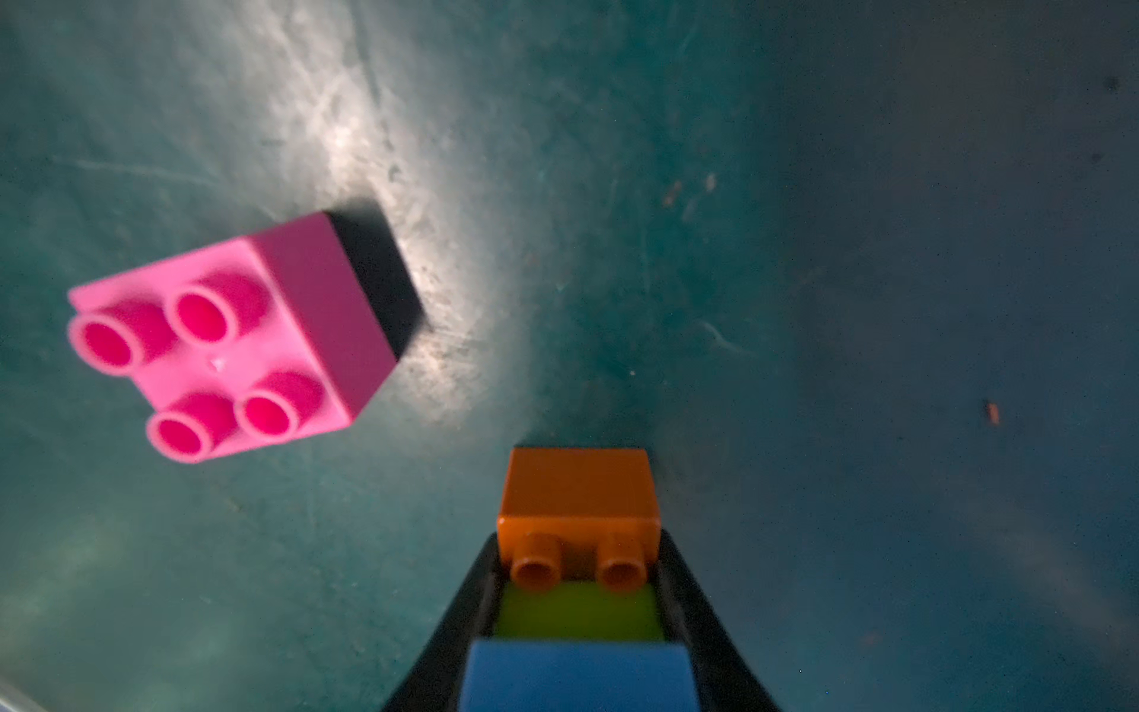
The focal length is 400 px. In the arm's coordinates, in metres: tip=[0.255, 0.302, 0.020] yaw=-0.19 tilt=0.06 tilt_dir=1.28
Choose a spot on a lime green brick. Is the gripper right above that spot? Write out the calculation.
Lime green brick: pixel (578, 613)
Going straight down, the gripper lands at: (585, 535)
Offset right in the image ≈ -0.003 m
Offset up in the image ≈ 0.016 m, ignoring height (the point only appears below the landing spot because of the viewpoint)
Image right, in the arm's axes = (cos(yaw), sin(yaw)) = (cos(-0.19), sin(-0.19)) = (0.982, -0.189)
Image up, in the arm's axes = (-sin(yaw), cos(yaw)) = (0.189, 0.982)
Move = offset right × image right + offset up × image up = -0.003 × (0.982, -0.189) + 0.016 × (0.189, 0.982) = (0.000, 0.016) m
Goal = tip + move = (0.255, 0.302) + (0.000, 0.016) = (0.255, 0.318) m
Length of the move = √(0.000² + 0.016²) = 0.016 m
Lined up (within 0.02 m)? 0.016 < 0.02, so yes
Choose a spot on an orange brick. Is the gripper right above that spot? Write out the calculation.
Orange brick: pixel (575, 493)
Going straight down, the gripper lands at: (585, 535)
Offset right in the image ≈ -0.003 m
Offset up in the image ≈ 0.028 m
Image right, in the arm's axes = (cos(yaw), sin(yaw)) = (cos(-0.19), sin(-0.19)) = (0.982, -0.189)
Image up, in the arm's axes = (-sin(yaw), cos(yaw)) = (0.189, 0.982)
Move = offset right × image right + offset up × image up = -0.003 × (0.982, -0.189) + 0.028 × (0.189, 0.982) = (0.002, 0.028) m
Goal = tip + move = (0.255, 0.302) + (0.002, 0.028) = (0.257, 0.330) m
Length of the move = √(0.002² + 0.028²) = 0.028 m
Lined up (within 0.02 m)? 0.028 ≥ 0.02, so no
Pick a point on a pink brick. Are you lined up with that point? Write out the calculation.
Pink brick: pixel (246, 333)
Going straight down, the gripper lands at: (585, 535)
Offset right in the image ≈ -0.053 m
Offset up in the image ≈ 0.062 m
Image right, in the arm's axes = (cos(yaw), sin(yaw)) = (cos(-0.19), sin(-0.19)) = (0.982, -0.189)
Image up, in the arm's axes = (-sin(yaw), cos(yaw)) = (0.189, 0.982)
Move = offset right × image right + offset up × image up = -0.053 × (0.982, -0.189) + 0.062 × (0.189, 0.982) = (-0.040, 0.071) m
Goal = tip + move = (0.255, 0.302) + (-0.040, 0.071) = (0.215, 0.373) m
Length of the move = √((-0.040)² + 0.071²) = 0.081 m
Lined up (within 0.02 m)? 0.081 ≥ 0.02, so no
